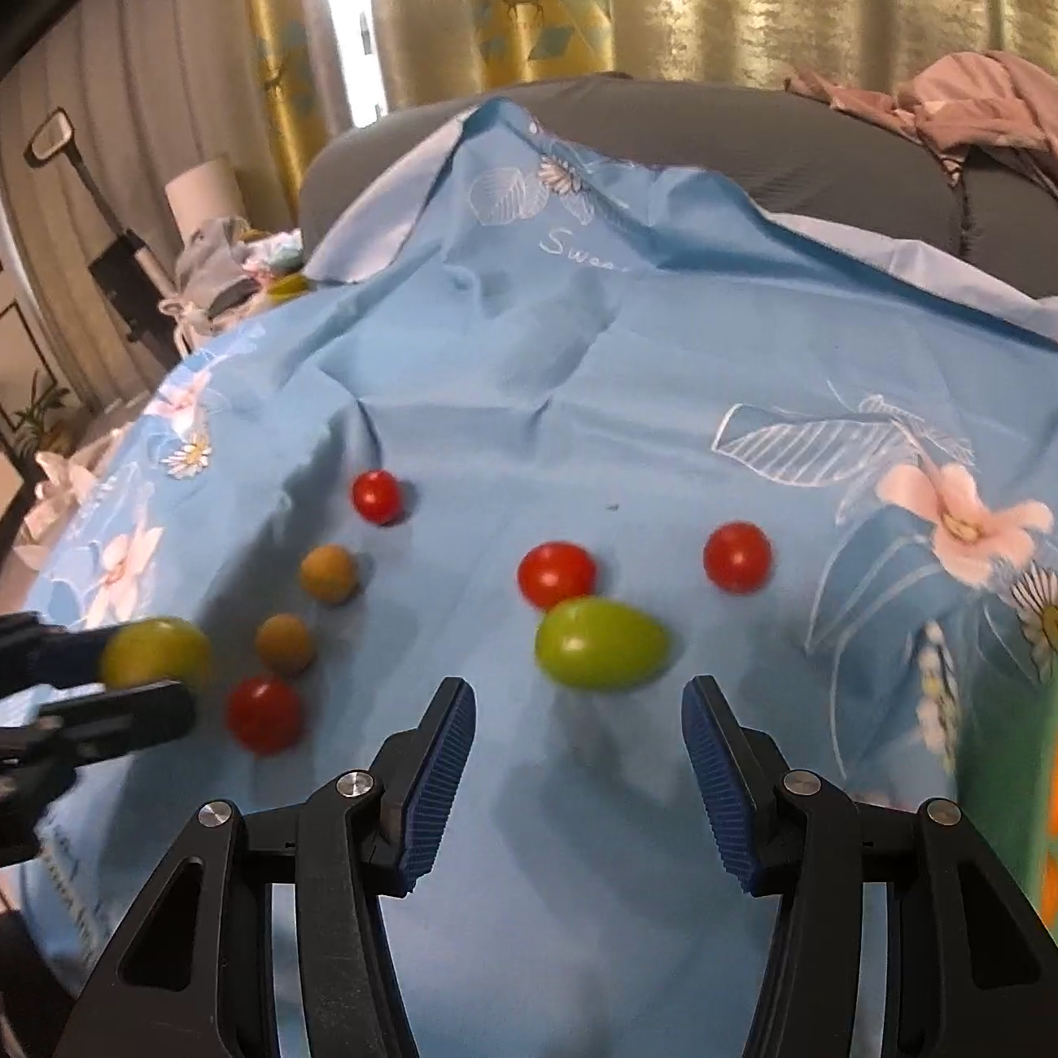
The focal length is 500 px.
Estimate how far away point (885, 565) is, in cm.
16.4
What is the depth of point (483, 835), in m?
0.14
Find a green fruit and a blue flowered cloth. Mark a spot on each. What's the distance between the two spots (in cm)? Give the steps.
Green fruit: at (592, 644), depth ≈ 15.9 cm
Blue flowered cloth: at (592, 351), depth ≈ 28.8 cm
Difference across the image ≈ 15.4 cm
Depth difference = 28.8 - 15.9 = 12.9 cm
Distance = √(difference across the image² + depth difference²) = √(15.4² + 12.9²) = 20.1 cm
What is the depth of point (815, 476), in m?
0.21
